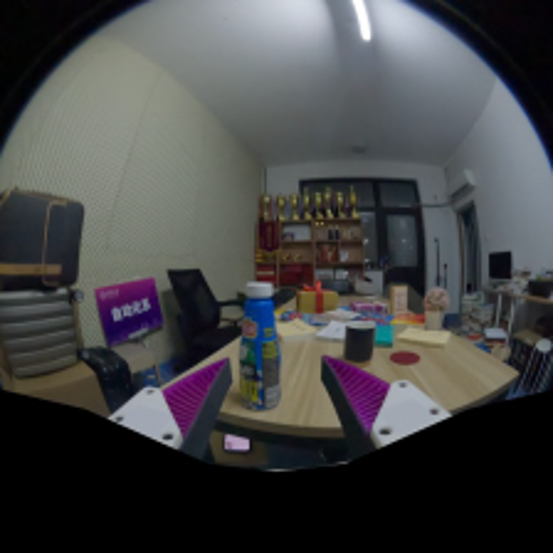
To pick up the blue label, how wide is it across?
6.3 centimetres
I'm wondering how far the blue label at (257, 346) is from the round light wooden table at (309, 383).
18.1 centimetres
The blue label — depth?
32.2 centimetres
